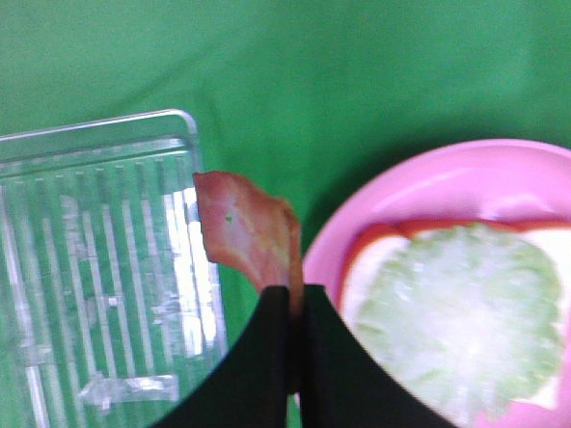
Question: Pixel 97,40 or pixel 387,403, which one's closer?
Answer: pixel 387,403

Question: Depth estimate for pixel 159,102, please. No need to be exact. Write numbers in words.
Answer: two hundred fifty-seven millimetres

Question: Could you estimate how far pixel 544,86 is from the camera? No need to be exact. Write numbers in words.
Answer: two hundred sixty millimetres

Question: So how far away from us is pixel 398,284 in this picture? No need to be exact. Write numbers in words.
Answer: two hundred fifty-four millimetres

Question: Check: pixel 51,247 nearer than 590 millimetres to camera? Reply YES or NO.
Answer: YES

